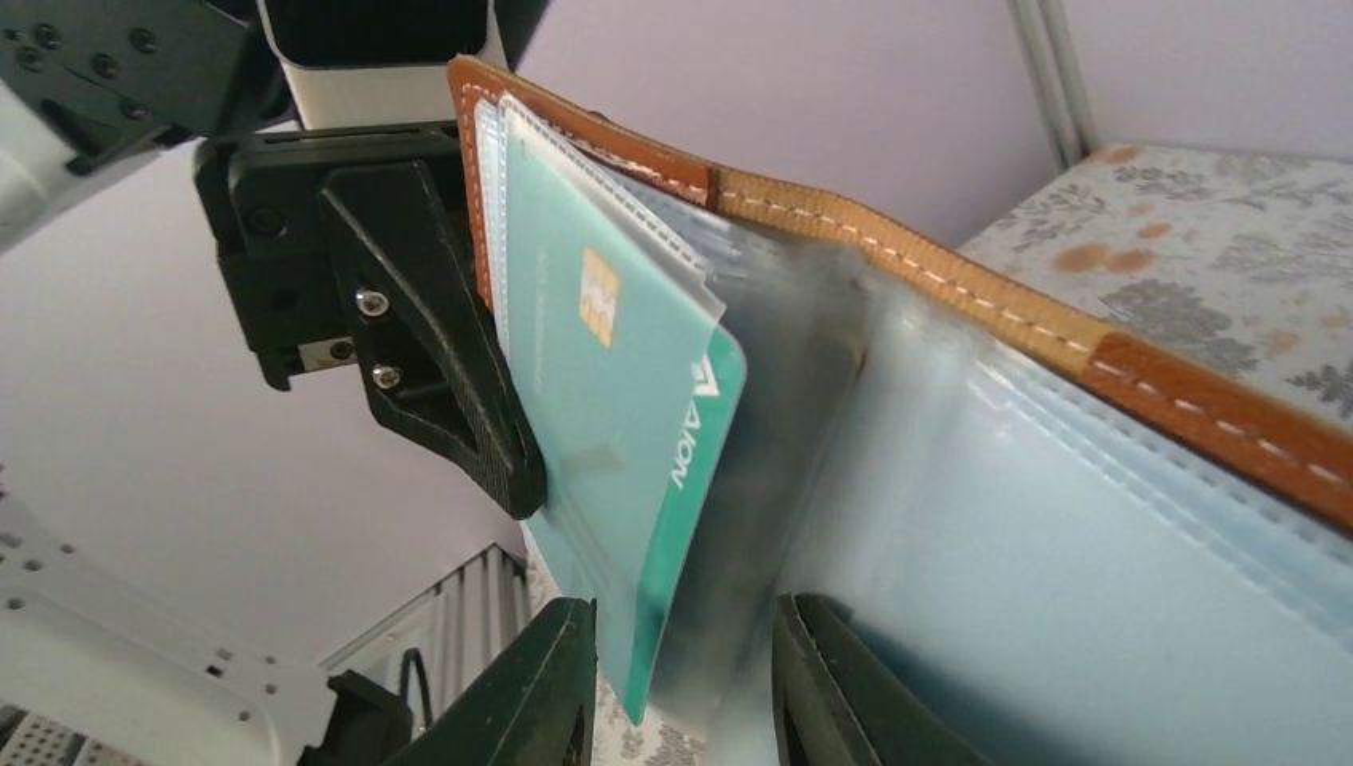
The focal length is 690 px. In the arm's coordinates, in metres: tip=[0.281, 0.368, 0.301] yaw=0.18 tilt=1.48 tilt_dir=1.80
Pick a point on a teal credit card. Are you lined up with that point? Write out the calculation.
Teal credit card: at (639, 431)
Spot straight below the gripper: (693, 632)
Gap right in the image ≈ 0.009 m (as if seen from straight overhead; perspective puts the point's pixel left of the landing spot)
Gap up in the image ≈ 0.006 m
Image right, in the arm's axes = (cos(yaw), sin(yaw)) = (cos(0.18), sin(0.18)) = (0.984, 0.179)
Image up, in the arm's axes = (-sin(yaw), cos(yaw)) = (-0.179, 0.984)
Move = gap right × image right + gap up × image up = 0.009 × (0.984, 0.179) + 0.006 × (-0.179, 0.984) = (0.008, 0.008) m
Target = tip + move = (0.281, 0.368) + (0.008, 0.008) = (0.289, 0.376) m
Distance to move = √(0.008² + 0.008²) = 0.011 m
Lined up (within 0.02 m)? 0.011 < 0.02, so yes
